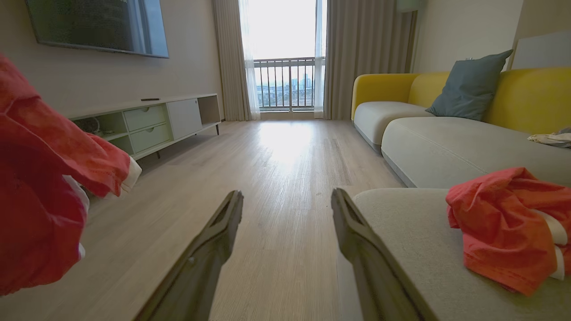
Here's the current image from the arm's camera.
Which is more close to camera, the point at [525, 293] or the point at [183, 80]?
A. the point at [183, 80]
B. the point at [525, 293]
B
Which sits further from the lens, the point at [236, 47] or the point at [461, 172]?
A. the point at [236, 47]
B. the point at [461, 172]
A
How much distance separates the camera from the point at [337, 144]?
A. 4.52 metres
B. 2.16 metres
B
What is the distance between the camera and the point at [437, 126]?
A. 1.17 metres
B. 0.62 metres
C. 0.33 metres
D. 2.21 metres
A
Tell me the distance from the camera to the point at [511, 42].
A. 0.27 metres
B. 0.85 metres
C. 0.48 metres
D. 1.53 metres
D
